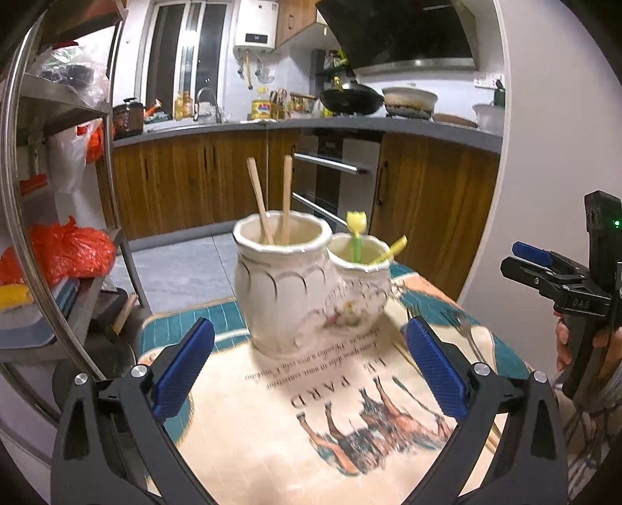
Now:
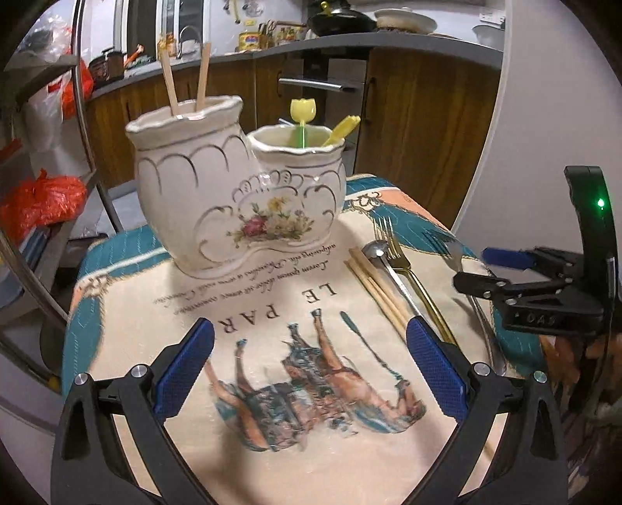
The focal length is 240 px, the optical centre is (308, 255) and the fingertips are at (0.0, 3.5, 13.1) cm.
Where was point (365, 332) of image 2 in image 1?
[410, 389]
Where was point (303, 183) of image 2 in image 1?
[369, 289]
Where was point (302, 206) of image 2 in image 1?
[366, 306]
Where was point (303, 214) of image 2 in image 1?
[366, 311]
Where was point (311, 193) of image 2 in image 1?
[373, 296]
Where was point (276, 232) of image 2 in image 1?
[344, 323]
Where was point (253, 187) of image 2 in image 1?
[336, 294]
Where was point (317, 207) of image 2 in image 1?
[375, 305]
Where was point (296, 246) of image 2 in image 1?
[353, 331]
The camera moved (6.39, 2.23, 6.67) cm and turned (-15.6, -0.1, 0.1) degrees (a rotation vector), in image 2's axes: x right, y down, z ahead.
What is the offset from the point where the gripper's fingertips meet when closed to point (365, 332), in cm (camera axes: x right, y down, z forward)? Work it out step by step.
In image 1: (410, 389)
Lens distortion: too large to triangulate
Depth ≈ 16.2 cm
Right of the camera ≈ 4.1 cm
Down from the camera ≈ 5.6 cm
From the fingertips = (right, down, depth) - fingertips = (4.1, 5.6, 16.2) - (0.0, 3.5, 13.1) = (4.1, 2.1, 3.1) cm
Between the fingers? no
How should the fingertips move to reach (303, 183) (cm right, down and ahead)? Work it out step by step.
In image 1: (369, 289)
Lens distortion: small
With the camera's turn undone = (369, 289) rotated by (15.6, 0.1, -0.1) degrees = (369, 223)
Shift in x = 369 - 303 = 66 px
Pixels from centre = 369 - 308 = 61 px
Depth = (focal length · move right - pixels from centre · move ahead) / shift = (240 · 6.39 - 61 · 6.67) / 66 = (1533.6 - 406.87) / 66 = 1126.73 / 66 = 17.1 cm
Right of the camera = (x - centre x) · depth / focal length = (303 - 308) · 17.1 / 240 = -0.4 cm
Down from the camera = (y - centre y) · depth / focal length = (183 - 255) · 17.1 / 240 = -5.1 cm
From the fingertips = (right, down, depth) - fingertips = (-0.4, -5.1, 17.1) - (0.0, 3.5, 13.1) = (-0.4, -8.6, 4.0) cm
Between the fingers? no
